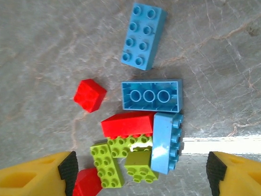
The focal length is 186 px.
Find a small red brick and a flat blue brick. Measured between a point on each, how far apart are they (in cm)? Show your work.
Small red brick: at (89, 94), depth ~ 23.5 cm
Flat blue brick: at (144, 36), depth ~ 19.1 cm
Difference in the image plane ~ 9.1 cm
Depth difference = 23.5 - 19.1 = 4.4 cm
Straight-line distance = sqrt(difference in the image plane**2 + depth difference**2) = sqrt(9.1**2 + 4.4**2) = 10.1 cm
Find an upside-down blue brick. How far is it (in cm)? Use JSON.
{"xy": [150, 95], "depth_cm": 20.1}
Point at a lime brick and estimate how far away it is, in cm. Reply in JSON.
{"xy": [107, 164], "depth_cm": 25.3}
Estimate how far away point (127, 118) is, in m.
0.20
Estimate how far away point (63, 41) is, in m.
0.26
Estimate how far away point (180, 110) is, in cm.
20.8
